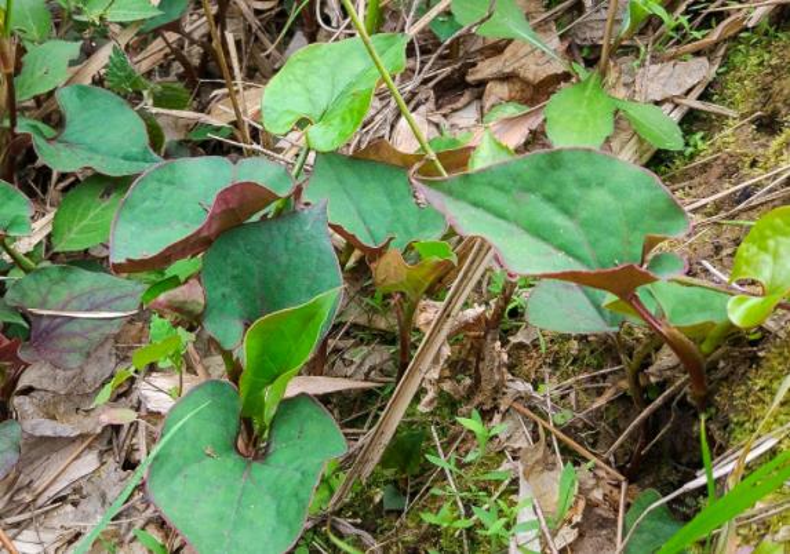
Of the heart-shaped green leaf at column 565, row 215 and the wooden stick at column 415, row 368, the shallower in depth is the heart-shaped green leaf.
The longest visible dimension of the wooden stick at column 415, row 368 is nine centimetres.
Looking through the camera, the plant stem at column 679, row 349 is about thirty-seven centimetres away.
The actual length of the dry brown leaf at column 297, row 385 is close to eight centimetres.
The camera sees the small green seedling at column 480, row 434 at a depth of thirty-nine centimetres.
